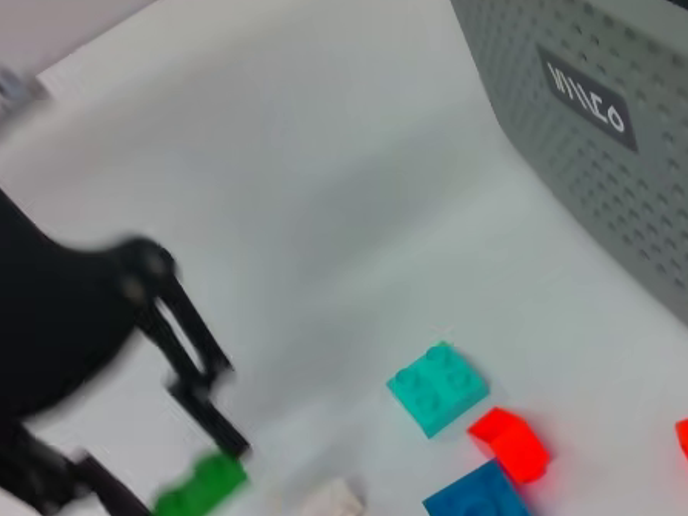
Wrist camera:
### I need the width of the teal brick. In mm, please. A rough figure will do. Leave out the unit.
32

